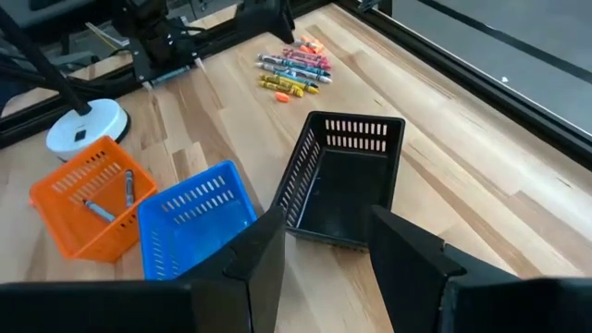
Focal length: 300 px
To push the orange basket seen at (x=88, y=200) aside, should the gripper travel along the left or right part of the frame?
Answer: left
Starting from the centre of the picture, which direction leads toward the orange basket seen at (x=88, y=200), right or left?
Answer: left
